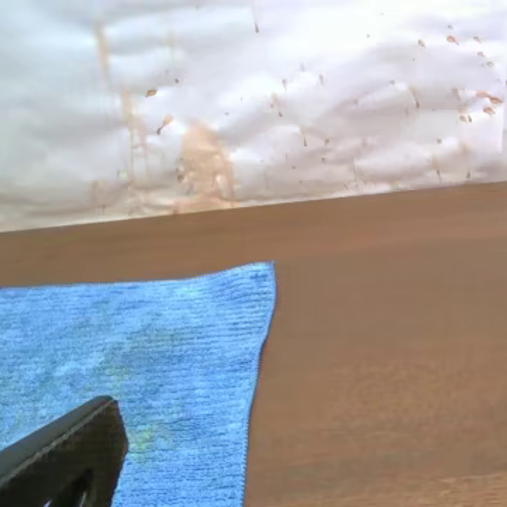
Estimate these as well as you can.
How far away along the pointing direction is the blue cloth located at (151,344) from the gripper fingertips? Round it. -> 23 centimetres
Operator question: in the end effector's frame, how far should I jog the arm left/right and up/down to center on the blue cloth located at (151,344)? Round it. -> left: 16 centimetres; down: 16 centimetres
